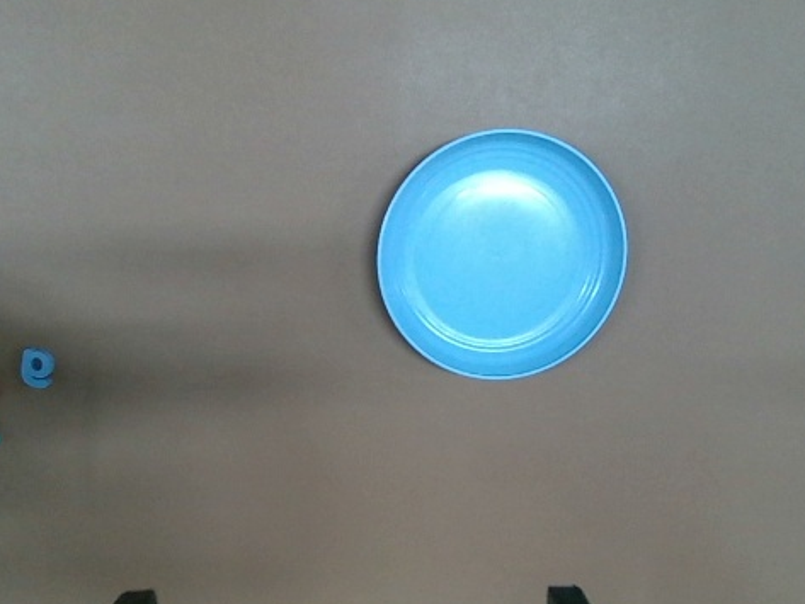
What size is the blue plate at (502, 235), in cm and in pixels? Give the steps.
Physical size ≈ 19.6 cm
Opposite edges: (502, 130), (502, 378)
Size in the image = 378 - 130 = 248 px
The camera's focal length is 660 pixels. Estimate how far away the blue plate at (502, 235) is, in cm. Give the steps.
Distance = focal length × physical size / size in the image = 660 × 19.6 / 248 = 52.2 cm
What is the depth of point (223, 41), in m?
0.488
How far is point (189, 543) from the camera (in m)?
0.614
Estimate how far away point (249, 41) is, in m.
0.488
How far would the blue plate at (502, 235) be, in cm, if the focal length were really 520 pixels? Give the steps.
Distance = focal length × physical size / size in the image = 520 × 19.6 / 248 = 41.1 cm
